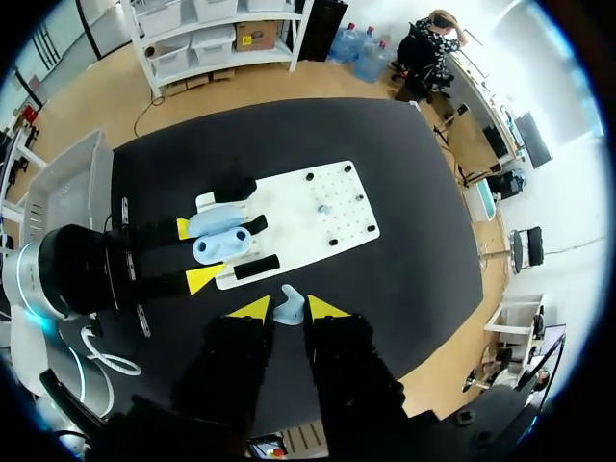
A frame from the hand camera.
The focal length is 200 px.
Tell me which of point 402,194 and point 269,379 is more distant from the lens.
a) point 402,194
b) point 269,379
a
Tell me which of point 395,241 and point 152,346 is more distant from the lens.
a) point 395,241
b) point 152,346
a
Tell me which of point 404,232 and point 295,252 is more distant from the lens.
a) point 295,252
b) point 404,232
b
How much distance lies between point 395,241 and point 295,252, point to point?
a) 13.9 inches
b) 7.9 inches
b
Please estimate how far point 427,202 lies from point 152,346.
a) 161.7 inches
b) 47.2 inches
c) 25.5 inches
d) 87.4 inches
c
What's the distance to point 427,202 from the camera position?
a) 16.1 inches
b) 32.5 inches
a
